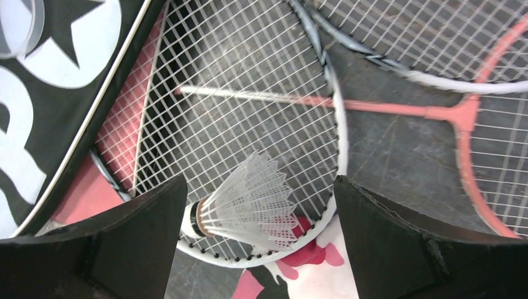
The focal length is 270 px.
**Question:** In standard image coordinates, where y grows downward, which of the strung racket at pixel (237, 48) or the white shuttlecock at pixel (245, 213) has the larger y value?
**Answer:** The white shuttlecock

**Question:** In pixel coordinates with the origin at the top-left and y increasing downward, which has the larger y value: the white shuttlecock at pixel (245, 213) or the strung racket at pixel (237, 48)?
**Answer:** The white shuttlecock

